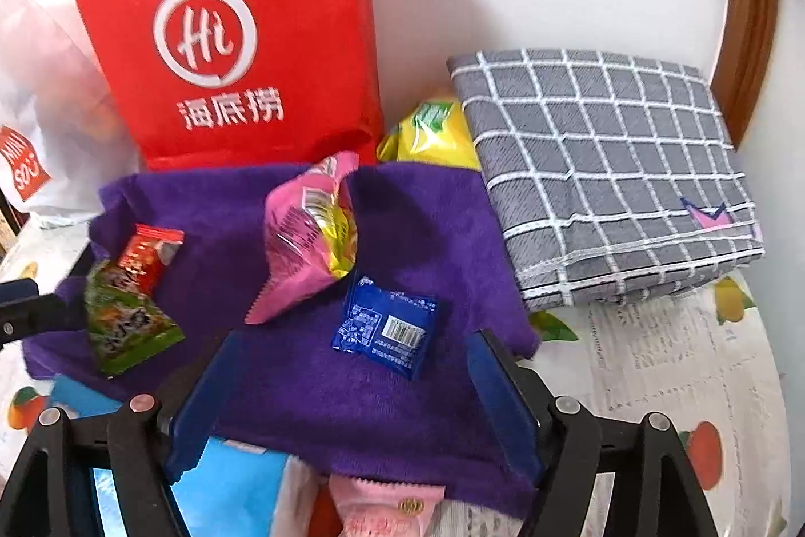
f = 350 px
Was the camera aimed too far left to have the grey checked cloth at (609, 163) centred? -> yes
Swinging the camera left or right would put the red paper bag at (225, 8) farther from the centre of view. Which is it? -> right
